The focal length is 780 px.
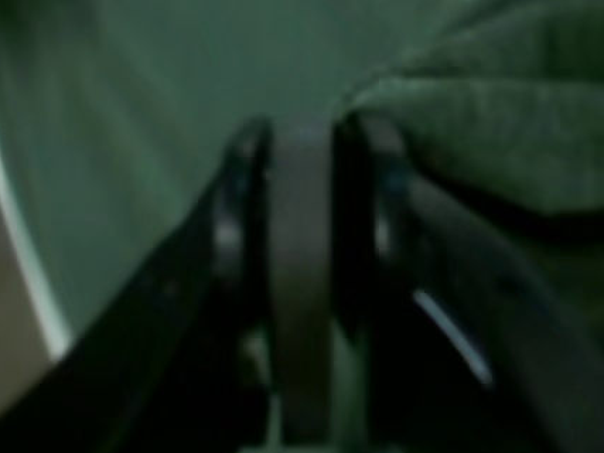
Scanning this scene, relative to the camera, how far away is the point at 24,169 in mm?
290

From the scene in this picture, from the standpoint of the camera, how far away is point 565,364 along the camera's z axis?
0.228 feet

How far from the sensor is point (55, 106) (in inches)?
11.20

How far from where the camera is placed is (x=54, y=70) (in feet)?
0.949

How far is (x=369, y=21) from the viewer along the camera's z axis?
21.3 centimetres

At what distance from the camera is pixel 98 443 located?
63mm

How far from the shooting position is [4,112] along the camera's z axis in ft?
0.992

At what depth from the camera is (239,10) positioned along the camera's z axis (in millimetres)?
241
